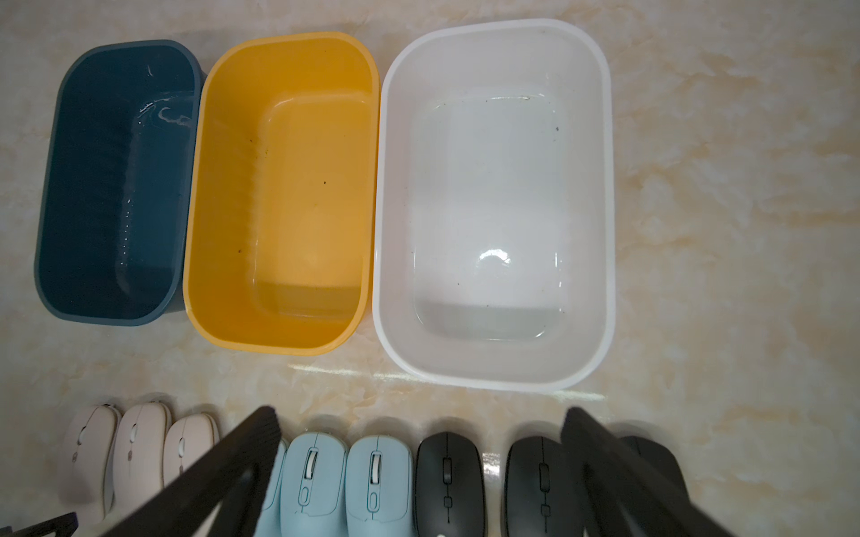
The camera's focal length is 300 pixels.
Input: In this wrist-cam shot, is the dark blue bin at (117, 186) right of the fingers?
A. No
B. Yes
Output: A
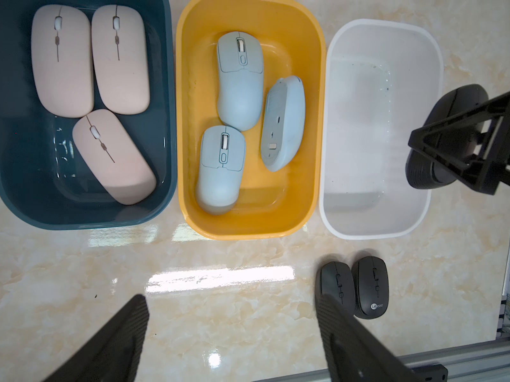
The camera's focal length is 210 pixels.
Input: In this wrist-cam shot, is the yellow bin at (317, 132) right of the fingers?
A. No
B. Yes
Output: B
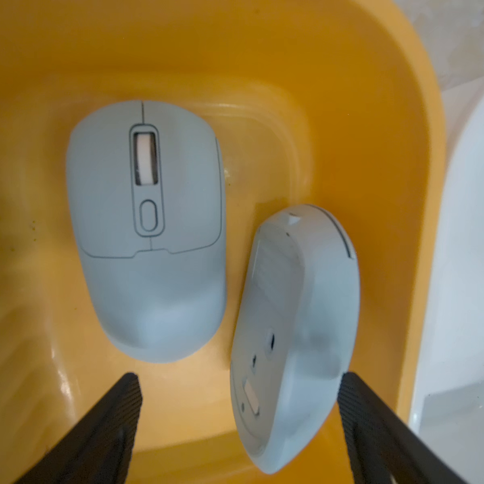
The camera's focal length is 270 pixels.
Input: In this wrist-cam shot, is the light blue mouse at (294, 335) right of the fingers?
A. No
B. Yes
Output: B
